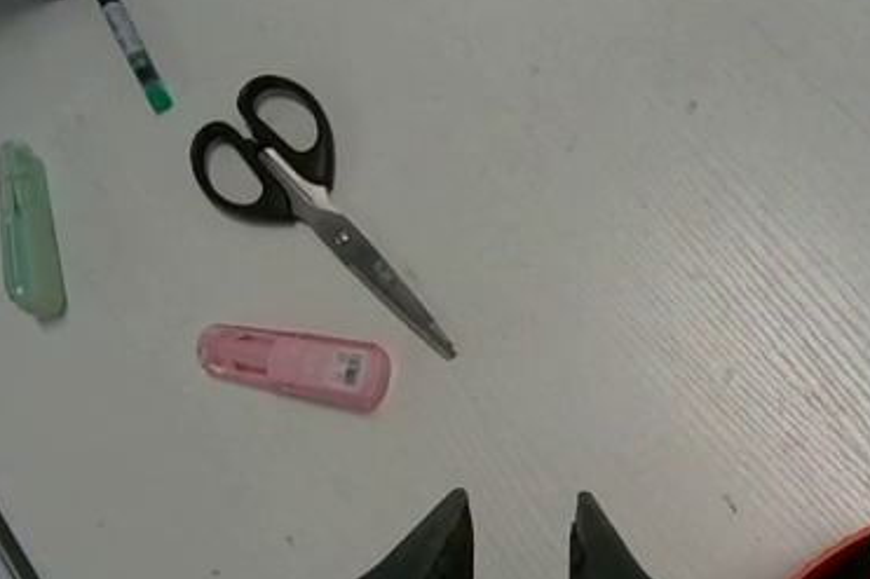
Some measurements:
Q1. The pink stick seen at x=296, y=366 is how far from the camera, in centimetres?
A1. around 37 centimetres

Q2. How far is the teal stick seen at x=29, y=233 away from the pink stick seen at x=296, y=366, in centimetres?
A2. around 15 centimetres

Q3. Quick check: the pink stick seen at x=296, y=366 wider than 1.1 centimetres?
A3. yes

